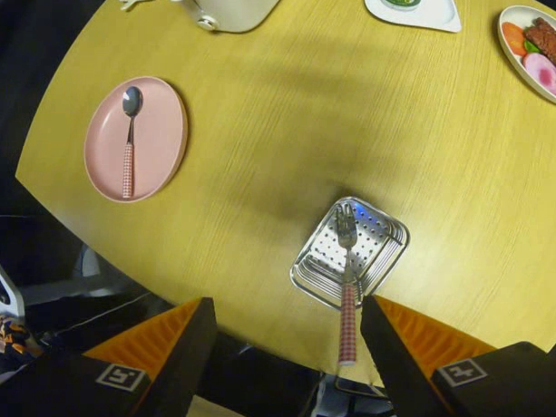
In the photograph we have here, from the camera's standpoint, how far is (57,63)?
2.435 feet

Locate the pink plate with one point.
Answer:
(156, 141)

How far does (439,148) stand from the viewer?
300 millimetres

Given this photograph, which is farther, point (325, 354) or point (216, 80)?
point (216, 80)

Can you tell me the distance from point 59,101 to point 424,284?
2.504 feet

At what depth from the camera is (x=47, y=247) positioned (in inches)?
44.09

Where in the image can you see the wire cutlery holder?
[327,264]

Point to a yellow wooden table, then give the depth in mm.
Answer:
(428, 152), 304 mm

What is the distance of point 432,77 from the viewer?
29.9 centimetres

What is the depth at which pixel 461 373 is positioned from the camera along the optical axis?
0.214 feet

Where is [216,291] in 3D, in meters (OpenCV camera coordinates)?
(-0.082, 0.126, 0.374)

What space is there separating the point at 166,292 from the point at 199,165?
0.214 m

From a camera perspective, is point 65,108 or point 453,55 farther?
point 65,108

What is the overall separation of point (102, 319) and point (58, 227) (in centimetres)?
60.8

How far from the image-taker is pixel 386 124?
1.042ft

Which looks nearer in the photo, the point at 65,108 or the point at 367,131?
the point at 367,131

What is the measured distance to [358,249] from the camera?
322 mm

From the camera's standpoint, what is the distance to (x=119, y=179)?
0.412 meters

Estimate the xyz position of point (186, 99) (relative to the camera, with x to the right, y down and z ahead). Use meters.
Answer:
(-0.135, -0.180, 0.392)

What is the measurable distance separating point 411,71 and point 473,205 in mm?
203
